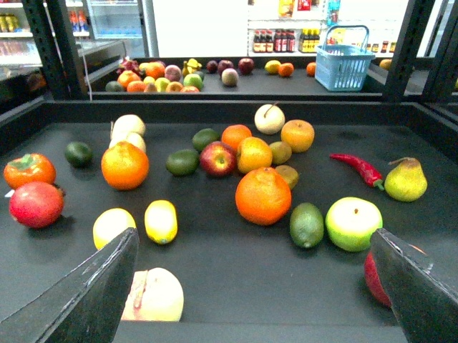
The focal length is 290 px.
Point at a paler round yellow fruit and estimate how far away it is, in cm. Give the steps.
Pixel: (111, 227)
Opposite edges: (93, 235), (130, 214)
Apparent size = √((130 − 93)² + (235 − 214)²) = 43 px
Actual size ≈ 6.6 cm
Distance from the camera = focal length × actual size ÷ apparent size = 290 × 6.6 ÷ 43 = 44.5 cm
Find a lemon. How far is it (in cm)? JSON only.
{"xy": [162, 220], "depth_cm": 48.4}
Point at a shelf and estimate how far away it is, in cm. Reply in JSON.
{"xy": [287, 286], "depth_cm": 42.4}
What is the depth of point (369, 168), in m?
0.66
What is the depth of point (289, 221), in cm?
54.2
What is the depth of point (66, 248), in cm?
48.4
